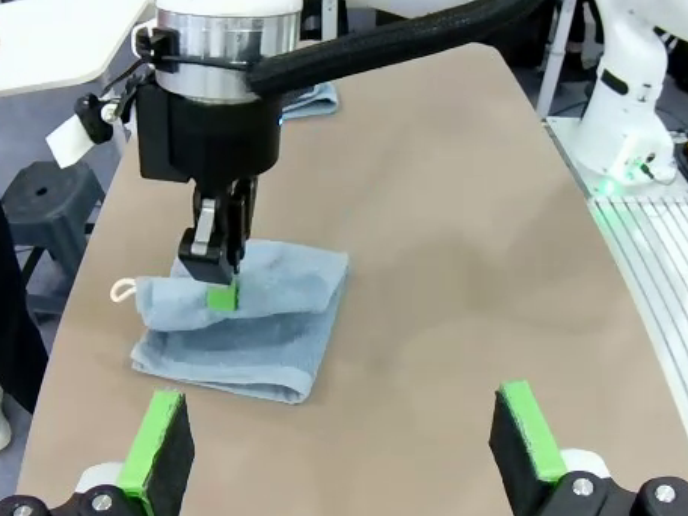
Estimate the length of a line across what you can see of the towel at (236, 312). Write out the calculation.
Actual size: about 17.9 cm
Edges: (137, 294), (331, 331)
Size in pixels = sqrt((331 - 137)^2 + (331 - 294)^2) = 197 px
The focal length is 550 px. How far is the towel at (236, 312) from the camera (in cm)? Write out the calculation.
Depth = focal length * actual size / size in pixels = 550 * 17.9 / 197 = 50.0 cm
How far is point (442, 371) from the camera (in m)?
0.478
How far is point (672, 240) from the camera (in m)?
0.800
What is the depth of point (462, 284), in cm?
54.8
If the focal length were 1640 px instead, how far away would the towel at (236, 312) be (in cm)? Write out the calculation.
Depth = focal length * actual size / size in pixels = 1640 * 17.9 / 197 = 149.0 cm
